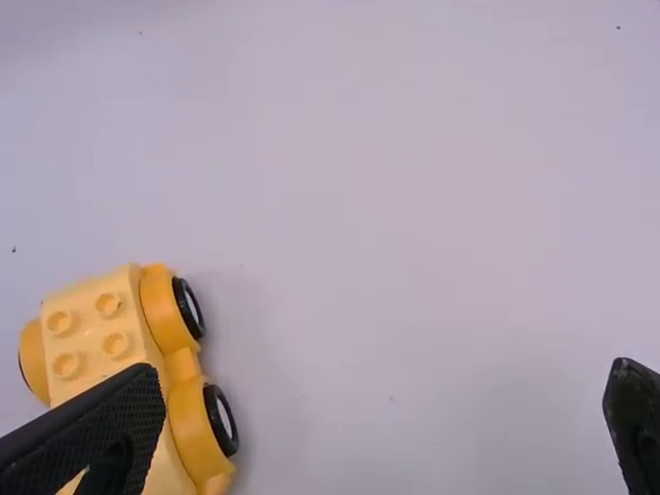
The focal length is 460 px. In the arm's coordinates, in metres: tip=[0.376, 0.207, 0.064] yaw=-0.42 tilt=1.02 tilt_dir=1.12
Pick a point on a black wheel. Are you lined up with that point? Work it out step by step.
Black wheel: pixel (218, 409)
Where the gripper would land if it went straight down: (370, 446)
Gap right in the image ≈ -0.056 m
Gap up in the image ≈ 0.010 m
Image right, in the arm's axes = (cos(yaw), sin(yaw)) = (cos(-0.42), sin(-0.42)) = (0.913, -0.408)
Image up, in the arm's axes = (-sin(yaw), cos(yaw)) = (0.408, 0.913)
Move = gap right × image right + gap up × image up = -0.056 × (0.913, -0.408) + 0.010 × (0.408, 0.913) = (-0.047, 0.032) m
New position = tip + move = (0.376, 0.207) + (-0.047, 0.032) = (0.329, 0.239) m
Distance to move = √((-0.047)² + 0.032²) = 0.057 m
Lined up (within 0.02 m)? 0.057 ≥ 0.02, so no
